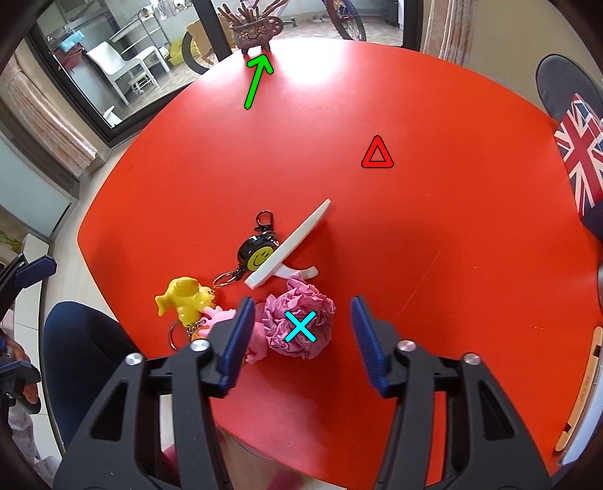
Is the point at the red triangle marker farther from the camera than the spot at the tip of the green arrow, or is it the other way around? The spot at the tip of the green arrow
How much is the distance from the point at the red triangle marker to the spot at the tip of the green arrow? About 303 millimetres
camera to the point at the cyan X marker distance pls About 105 millimetres
